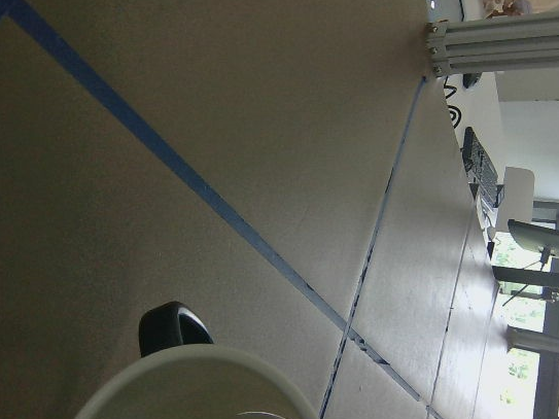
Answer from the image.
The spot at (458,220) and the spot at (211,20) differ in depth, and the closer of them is the spot at (211,20).
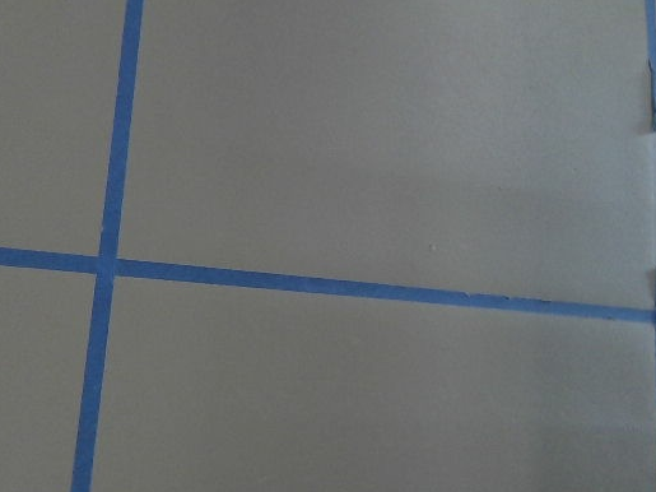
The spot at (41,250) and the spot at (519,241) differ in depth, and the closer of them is the spot at (41,250).
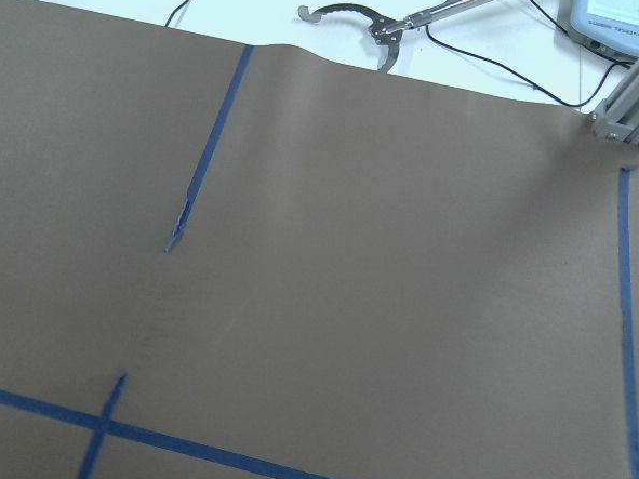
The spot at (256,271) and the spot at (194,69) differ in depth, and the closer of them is the spot at (256,271).
